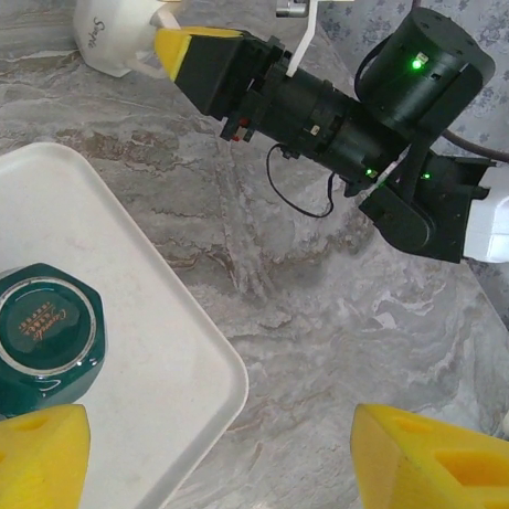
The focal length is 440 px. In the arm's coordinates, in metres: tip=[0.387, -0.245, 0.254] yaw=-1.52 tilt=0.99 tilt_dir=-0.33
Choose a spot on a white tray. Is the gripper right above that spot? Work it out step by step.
White tray: at (168, 392)
Where the gripper would land: (42, 456)
Error right in the image ≈ 0.087 m
Error up in the image ≈ 0.048 m
Image right, in the arm's axes = (cos(yaw), sin(yaw)) = (cos(-1.52), sin(-1.52)) = (0.051, -0.999)
Image up, in the arm's axes = (-sin(yaw), cos(yaw)) = (0.999, 0.051)
Move = error right · image right + error up · image up = 0.087 · (0.051, -0.999) + 0.048 · (0.999, 0.051) = (0.052, -0.084) m
New position = tip + move = (0.387, -0.245) + (0.052, -0.084) = (0.439, -0.329) m
Length of the move = √(0.052² + (-0.084)²) = 0.099 m
Lined up (within 0.02 m)? 0.099 ≥ 0.02, so no
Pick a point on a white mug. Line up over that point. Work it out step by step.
White mug: at (114, 30)
Where the gripper would land: (42, 456)
Error right in the image ≈ -0.008 m (as if seen from straight overhead; perspective puts the point's pixel right of the landing spot)
Error up in the image ≈ 0.315 m
Image right, in the arm's axes = (cos(yaw), sin(yaw)) = (cos(-1.52), sin(-1.52)) = (0.051, -0.999)
Image up, in the arm's axes = (-sin(yaw), cos(yaw)) = (0.999, 0.051)
Move = error right · image right + error up · image up = -0.008 · (0.051, -0.999) + 0.315 · (0.999, 0.051) = (0.314, 0.024) m
New position = tip + move = (0.387, -0.245) + (0.314, 0.024) = (0.701, -0.221) m
Length of the move = √(0.314² + 0.024²) = 0.315 m
Lined up before moving (within 0.02 m)? 0.315 ≥ 0.02, so no
